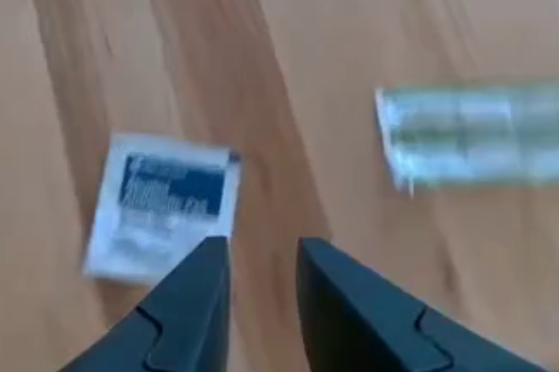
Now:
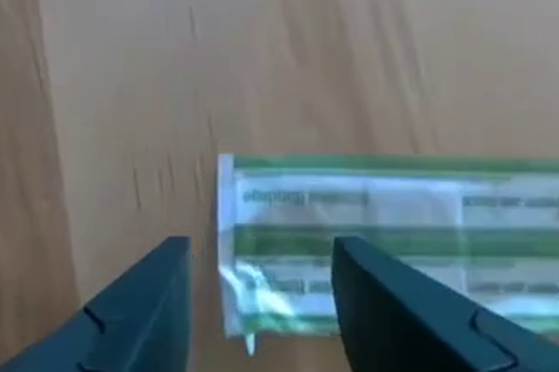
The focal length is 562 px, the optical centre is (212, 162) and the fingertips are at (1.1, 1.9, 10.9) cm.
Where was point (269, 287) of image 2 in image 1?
[413, 160]
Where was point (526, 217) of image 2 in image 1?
[546, 108]
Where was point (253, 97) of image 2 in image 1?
[388, 54]
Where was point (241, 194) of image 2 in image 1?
[390, 110]
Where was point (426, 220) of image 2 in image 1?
[491, 119]
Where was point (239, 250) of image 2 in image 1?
[394, 139]
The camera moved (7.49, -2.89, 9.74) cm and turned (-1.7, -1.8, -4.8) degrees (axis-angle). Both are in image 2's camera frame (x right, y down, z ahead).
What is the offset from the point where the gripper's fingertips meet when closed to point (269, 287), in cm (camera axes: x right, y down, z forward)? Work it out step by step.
Match in image 1: (413, 160)
Lens distortion: small
Corrected for the turn = (413, 160) rotated by (1.7, 1.8, 4.8) degrees = (433, 161)
Parallax in x = 433 - 269 = 164 px
Pixels from centre = 433 - 212 = 221 px
Depth = (focal length × move right - pixels from centre × move ahead) / parallax = (562 × 7.49 - 221 × 9.74) / 164 = (4209.38 - 2152.54) / 164 = 2056.84 / 164 = 12.5 cm
Right of the camera = (x - centre x) × depth / focal length = (269 - 212) × 12.5 / 562 = 1.3 cm
Down from the camera = (y - centre y) × depth / focal length = (287 - 162) × 12.5 / 562 = 2.8 cm
Offset = (right, down, depth) - fingertips = (1.3, 2.8, 12.5) - (1.1, 1.9, 10.9) = (0.2, 0.9, 1.6) cm
Is that point where the fingertips would close? maybe
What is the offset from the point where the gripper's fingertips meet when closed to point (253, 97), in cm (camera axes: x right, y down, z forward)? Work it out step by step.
Match in image 1: (388, 54)
Lens distortion: small
Corrected for the turn = (388, 54) rotated by (1.7, 1.8, 4.8) degrees = (418, 52)
Parallax in x = 418 - 253 = 165 px
Pixels from centre = 418 - 212 = 206 px
Depth = (focal length × move right - pixels from centre × move ahead) / parallax = (562 × 7.49 - 206 × 9.74) / 165 = (4209.38 - 2006.44) / 165 = 2202.94 / 165 = 13.4 cm
Right of the camera = (x - centre x) × depth / focal length = (253 - 212) × 13.4 / 562 = 1.0 cm
Down from the camera = (y - centre y) × depth / focal length = (97 - 162) × 13.4 / 562 = -1.5 cm
Offset = (right, down, depth) - fingertips = (1.0, -1.5, 13.4) - (1.1, 1.9, 10.9) = (-0.1, -3.4, 2.5) cm
Is that point where the fingertips would close? no
